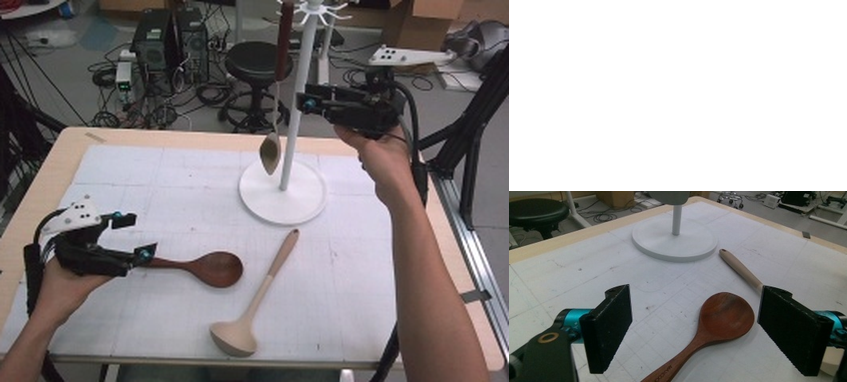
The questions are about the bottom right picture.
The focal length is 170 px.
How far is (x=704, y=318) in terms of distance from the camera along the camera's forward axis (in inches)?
9.60

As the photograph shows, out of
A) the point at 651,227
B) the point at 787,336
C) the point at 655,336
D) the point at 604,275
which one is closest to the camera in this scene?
the point at 787,336

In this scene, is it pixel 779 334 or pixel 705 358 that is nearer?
pixel 779 334

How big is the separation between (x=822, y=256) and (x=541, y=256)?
64.4 centimetres

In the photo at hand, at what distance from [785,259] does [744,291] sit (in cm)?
18.1

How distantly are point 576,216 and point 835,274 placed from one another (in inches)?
76.79

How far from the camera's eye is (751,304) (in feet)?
0.959

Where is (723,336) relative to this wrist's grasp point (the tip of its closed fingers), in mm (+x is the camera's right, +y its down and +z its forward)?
(50, 59, 113)

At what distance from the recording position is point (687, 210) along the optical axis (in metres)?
0.572

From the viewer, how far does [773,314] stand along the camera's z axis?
0.088 metres

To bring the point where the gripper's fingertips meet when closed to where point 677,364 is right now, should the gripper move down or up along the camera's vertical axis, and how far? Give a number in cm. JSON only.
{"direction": "down", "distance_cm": 8.2}

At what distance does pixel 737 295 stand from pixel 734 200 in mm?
2746

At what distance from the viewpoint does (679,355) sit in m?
0.205

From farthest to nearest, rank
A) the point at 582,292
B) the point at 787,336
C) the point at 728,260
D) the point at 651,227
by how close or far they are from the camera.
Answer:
the point at 651,227
the point at 728,260
the point at 582,292
the point at 787,336

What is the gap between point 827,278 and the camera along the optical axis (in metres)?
0.371

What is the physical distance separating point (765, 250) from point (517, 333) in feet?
1.635

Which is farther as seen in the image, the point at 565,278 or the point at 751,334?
the point at 565,278

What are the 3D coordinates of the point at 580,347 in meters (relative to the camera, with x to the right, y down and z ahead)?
(-0.121, 0.076, 0.212)

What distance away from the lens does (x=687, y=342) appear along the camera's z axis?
0.231m

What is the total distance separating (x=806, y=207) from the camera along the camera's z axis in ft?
8.762

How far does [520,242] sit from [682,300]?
5.571 ft

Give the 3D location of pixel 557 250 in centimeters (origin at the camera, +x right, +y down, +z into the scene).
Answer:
(-24.5, -7.4, 35.1)

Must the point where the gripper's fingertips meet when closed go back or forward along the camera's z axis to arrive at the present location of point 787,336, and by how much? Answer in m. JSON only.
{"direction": "back", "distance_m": 0.036}

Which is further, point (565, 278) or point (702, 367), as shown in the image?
point (565, 278)

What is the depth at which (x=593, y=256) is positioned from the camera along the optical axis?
0.345 meters

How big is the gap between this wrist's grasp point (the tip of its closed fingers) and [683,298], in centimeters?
17.3

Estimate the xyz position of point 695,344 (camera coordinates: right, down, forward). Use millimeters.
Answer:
(21, 73, 215)
